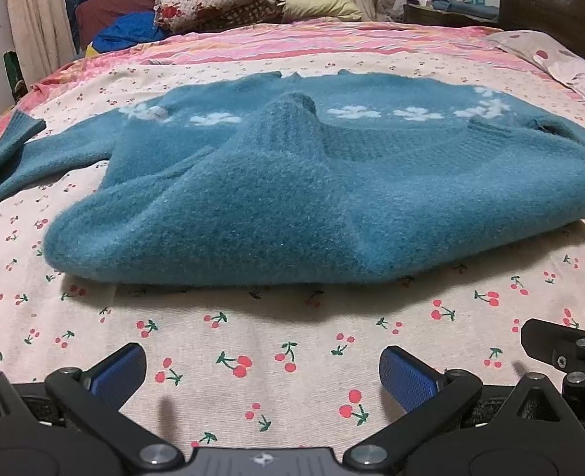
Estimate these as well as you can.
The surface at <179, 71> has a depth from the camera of 61.7 cm.
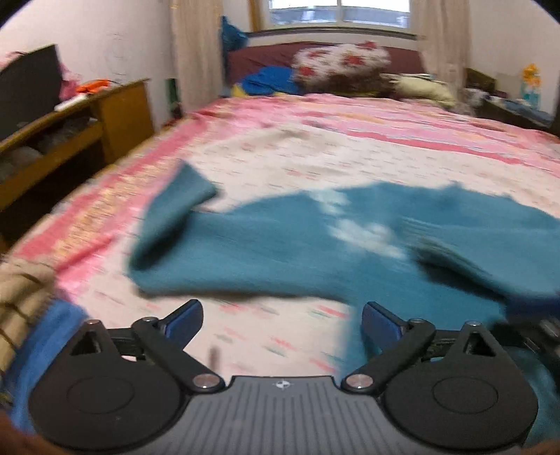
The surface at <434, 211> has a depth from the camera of 26.6 cm.
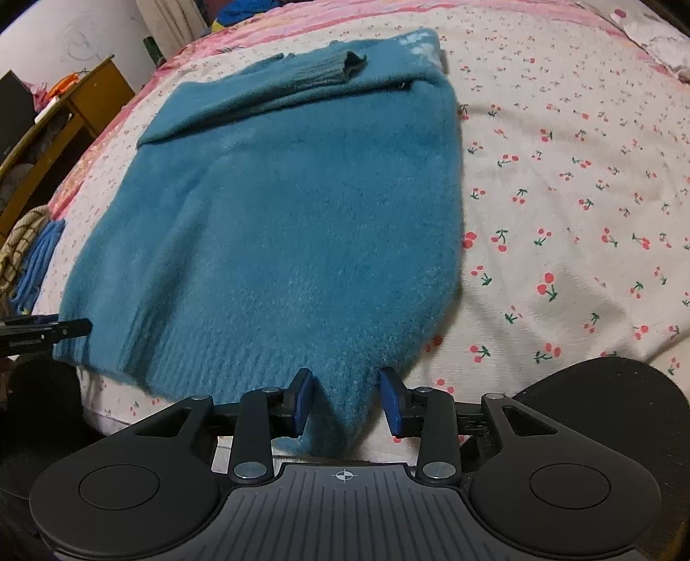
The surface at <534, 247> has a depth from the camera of 18.4 cm.
